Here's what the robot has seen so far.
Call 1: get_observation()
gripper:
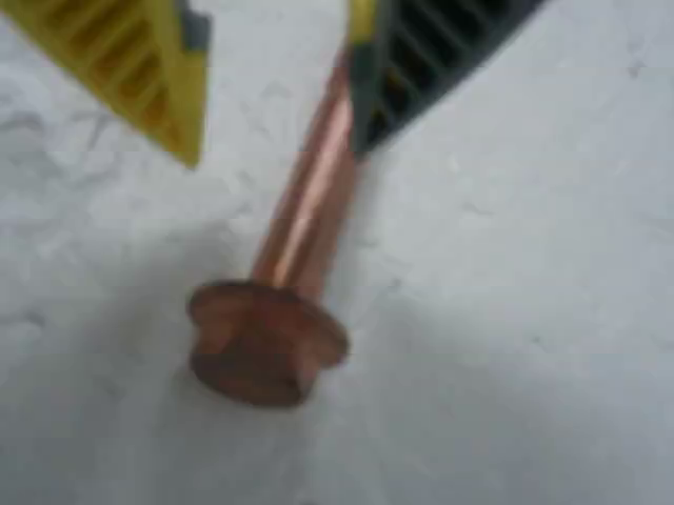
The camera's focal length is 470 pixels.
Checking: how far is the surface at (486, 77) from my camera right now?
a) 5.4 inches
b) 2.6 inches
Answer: a
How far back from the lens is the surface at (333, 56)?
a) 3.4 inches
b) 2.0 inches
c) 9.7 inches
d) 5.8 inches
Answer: d
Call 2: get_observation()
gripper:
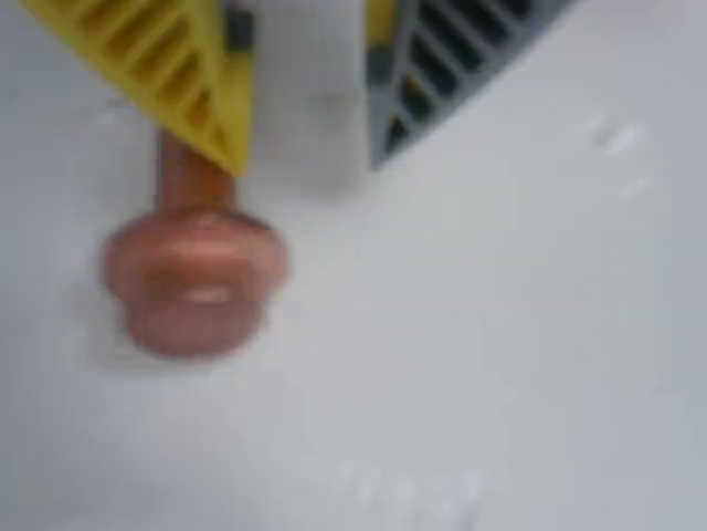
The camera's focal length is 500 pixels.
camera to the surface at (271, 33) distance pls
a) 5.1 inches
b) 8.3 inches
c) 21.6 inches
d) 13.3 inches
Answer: a
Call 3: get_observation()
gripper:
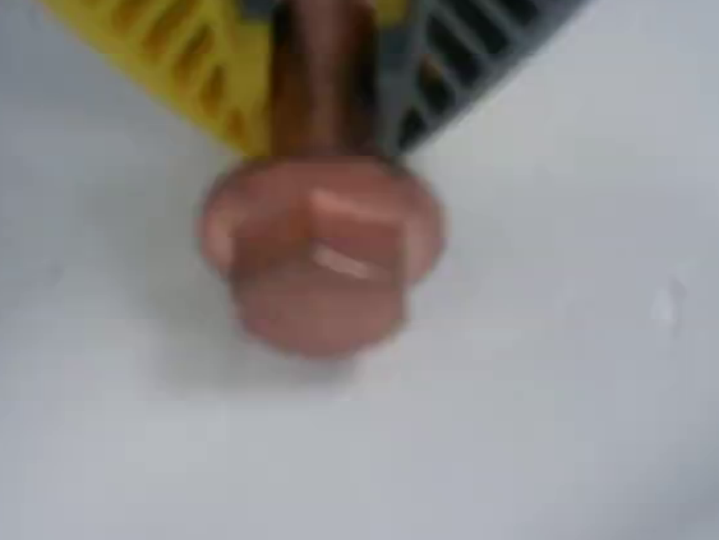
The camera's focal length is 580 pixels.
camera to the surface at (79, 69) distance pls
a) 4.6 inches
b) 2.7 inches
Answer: a
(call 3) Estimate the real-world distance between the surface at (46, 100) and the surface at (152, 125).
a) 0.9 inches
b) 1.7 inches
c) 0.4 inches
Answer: a
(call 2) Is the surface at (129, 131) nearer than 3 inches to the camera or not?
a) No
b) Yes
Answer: a
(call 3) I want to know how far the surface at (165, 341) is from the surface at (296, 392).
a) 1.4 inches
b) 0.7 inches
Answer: a
